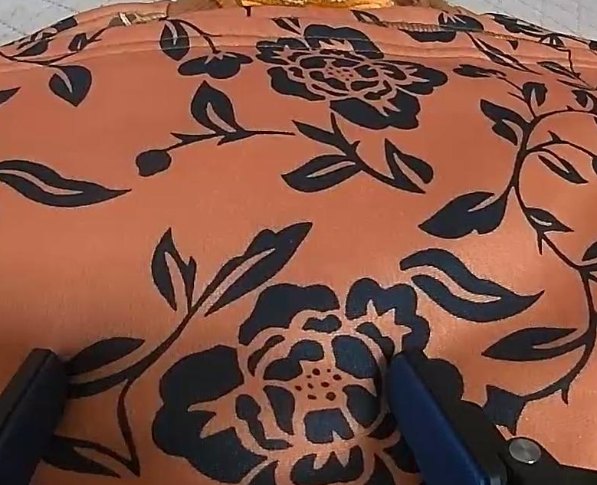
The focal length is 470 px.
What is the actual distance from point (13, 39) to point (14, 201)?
0.163 metres

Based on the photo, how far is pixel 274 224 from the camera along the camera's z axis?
0.461ft

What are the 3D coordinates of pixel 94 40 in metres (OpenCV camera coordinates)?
(-0.093, -0.096, 0.193)

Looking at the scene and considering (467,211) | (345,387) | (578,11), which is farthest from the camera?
(578,11)

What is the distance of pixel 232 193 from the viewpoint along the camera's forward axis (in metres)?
0.146

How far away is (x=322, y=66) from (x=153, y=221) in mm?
104

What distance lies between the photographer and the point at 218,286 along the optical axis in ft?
0.418

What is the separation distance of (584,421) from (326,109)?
0.451 ft

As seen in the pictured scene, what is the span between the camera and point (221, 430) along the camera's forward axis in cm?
10.4

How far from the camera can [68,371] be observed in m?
0.108

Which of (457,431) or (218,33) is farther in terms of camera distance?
(218,33)

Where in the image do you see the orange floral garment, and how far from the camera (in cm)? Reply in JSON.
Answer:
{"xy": [264, 255], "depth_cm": 13.4}

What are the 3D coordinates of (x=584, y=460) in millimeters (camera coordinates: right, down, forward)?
(79, 58, 101)

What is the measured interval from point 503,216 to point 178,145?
0.370ft

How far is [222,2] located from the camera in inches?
8.86

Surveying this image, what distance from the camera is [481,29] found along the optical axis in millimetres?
240

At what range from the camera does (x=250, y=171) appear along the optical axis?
152mm

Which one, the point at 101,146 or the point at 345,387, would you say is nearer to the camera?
the point at 345,387
